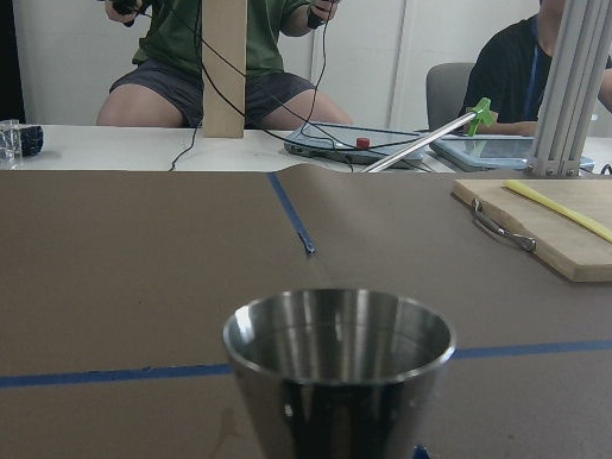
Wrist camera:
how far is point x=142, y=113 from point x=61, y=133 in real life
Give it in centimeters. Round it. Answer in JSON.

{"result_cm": 23}

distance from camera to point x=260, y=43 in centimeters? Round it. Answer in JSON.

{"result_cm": 161}

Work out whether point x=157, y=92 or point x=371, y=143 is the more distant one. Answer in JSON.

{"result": "point x=157, y=92"}

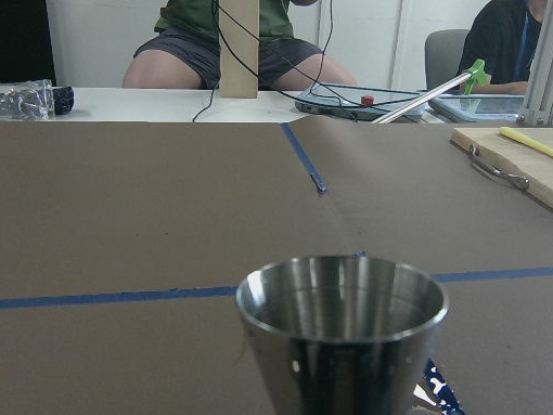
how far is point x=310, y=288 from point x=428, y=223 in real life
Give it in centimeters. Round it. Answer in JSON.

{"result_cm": 27}

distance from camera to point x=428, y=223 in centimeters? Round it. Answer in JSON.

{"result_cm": 43}

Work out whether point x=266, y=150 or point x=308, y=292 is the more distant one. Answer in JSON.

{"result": "point x=266, y=150"}

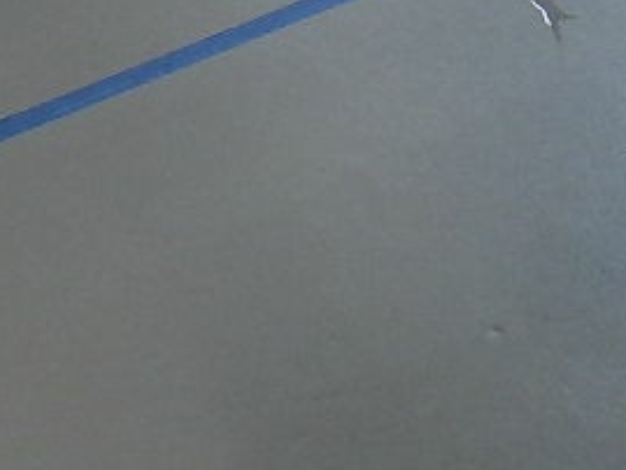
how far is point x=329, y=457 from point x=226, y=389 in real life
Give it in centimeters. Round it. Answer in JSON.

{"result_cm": 4}

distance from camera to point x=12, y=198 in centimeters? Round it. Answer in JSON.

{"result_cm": 38}

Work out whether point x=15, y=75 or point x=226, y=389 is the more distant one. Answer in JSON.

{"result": "point x=15, y=75"}

